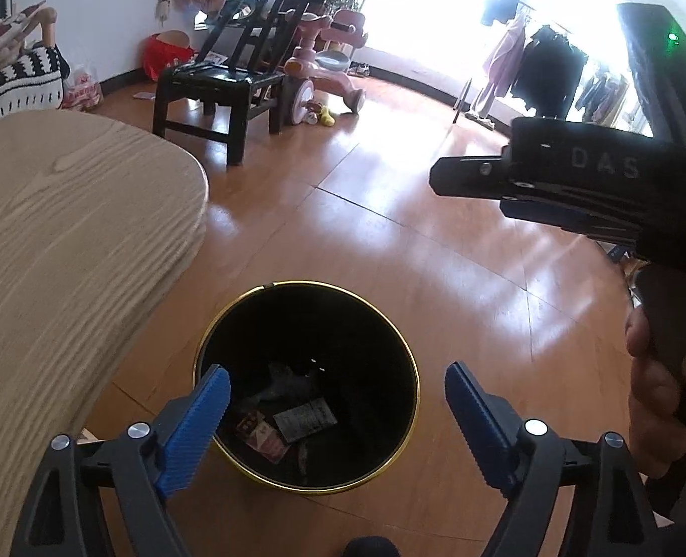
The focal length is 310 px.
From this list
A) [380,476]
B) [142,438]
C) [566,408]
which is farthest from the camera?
[566,408]

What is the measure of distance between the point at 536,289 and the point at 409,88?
2459 mm

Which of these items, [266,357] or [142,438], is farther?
[266,357]

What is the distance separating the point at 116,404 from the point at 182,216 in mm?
494

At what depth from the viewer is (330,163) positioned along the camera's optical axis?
3.625ft

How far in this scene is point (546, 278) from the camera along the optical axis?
1.042m

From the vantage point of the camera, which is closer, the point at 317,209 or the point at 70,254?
the point at 70,254

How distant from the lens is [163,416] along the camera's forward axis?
72 millimetres

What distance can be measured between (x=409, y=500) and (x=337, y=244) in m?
0.635

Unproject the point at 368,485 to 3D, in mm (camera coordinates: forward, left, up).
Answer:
(450, -47, -361)

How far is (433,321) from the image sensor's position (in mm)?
736

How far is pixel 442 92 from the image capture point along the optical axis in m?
2.481

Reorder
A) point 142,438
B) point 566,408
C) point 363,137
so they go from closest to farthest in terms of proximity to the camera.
point 142,438, point 566,408, point 363,137

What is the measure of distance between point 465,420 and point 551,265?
1.361 meters

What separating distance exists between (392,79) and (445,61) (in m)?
0.563

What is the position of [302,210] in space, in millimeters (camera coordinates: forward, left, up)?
(876, 117, 199)

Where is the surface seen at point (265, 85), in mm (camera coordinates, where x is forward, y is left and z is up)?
(870, 256, 653)

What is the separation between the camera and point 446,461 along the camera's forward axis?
1.662ft

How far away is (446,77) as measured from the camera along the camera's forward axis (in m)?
2.366

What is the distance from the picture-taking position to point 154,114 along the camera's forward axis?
0.893 m

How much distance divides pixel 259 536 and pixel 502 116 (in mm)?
3328

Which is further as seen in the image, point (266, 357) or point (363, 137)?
point (363, 137)

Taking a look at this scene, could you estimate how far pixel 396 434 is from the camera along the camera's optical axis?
1.032 ft
